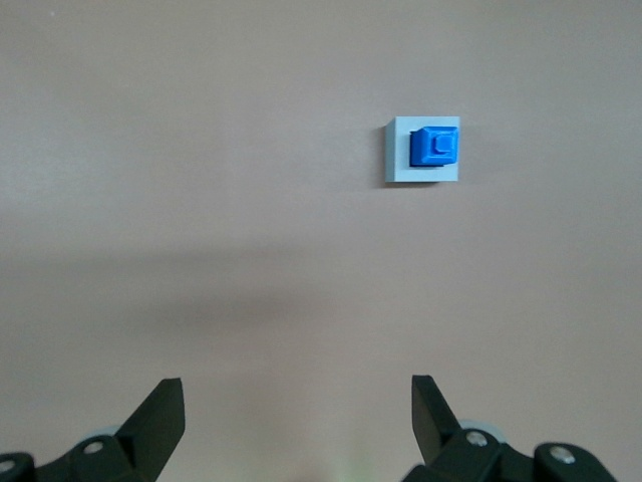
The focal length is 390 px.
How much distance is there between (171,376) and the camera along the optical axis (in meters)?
0.657

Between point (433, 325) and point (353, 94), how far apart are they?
15.97 inches

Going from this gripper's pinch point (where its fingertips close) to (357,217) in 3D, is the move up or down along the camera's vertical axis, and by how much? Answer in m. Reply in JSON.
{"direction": "up", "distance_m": 0.093}

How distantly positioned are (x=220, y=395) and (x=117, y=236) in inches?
12.50

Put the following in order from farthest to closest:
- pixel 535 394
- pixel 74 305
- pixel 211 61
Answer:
pixel 535 394
pixel 74 305
pixel 211 61

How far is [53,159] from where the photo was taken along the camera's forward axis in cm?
60.6

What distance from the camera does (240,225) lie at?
0.631 m

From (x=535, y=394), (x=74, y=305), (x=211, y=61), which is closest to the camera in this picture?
(x=211, y=61)

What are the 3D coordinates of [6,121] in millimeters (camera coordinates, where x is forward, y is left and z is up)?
(597, 497, 188)

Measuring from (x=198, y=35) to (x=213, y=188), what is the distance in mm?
234

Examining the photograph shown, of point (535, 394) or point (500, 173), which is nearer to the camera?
point (500, 173)

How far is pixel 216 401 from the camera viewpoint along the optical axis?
666 mm

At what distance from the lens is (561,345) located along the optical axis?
674mm

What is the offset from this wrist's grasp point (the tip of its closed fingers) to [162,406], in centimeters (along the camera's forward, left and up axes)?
(-3.3, 4.2, 0.1)

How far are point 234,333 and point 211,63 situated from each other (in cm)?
43.6

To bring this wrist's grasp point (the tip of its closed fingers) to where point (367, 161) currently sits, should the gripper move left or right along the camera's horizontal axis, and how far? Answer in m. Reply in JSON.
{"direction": "right", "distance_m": 0.078}

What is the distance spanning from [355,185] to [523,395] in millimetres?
478

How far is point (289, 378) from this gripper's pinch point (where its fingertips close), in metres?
0.545

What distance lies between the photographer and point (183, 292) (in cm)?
64.1

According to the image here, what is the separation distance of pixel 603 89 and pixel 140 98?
74.0 cm

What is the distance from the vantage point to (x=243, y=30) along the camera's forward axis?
0.592 metres

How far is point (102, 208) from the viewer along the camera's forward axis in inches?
24.36

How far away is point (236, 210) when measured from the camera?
628 mm

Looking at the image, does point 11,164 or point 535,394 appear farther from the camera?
point 535,394

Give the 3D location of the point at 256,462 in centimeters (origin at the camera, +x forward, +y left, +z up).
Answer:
(68.4, 12.3, -39.4)

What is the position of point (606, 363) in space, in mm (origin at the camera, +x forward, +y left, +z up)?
(681, -500, -216)
